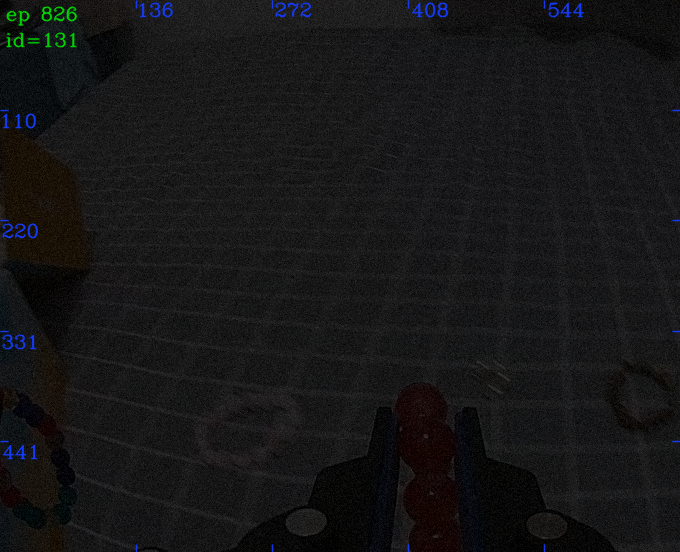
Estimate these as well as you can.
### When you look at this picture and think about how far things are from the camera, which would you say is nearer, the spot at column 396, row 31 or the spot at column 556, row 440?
spot at column 556, row 440

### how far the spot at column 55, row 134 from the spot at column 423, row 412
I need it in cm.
114.1

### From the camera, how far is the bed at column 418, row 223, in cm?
54.4

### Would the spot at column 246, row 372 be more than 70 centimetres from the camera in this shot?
No

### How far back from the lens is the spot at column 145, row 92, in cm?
105.7

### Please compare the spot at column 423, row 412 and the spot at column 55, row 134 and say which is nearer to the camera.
spot at column 423, row 412

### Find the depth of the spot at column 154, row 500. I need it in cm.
30.8

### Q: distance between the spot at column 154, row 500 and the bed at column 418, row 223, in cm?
37.8

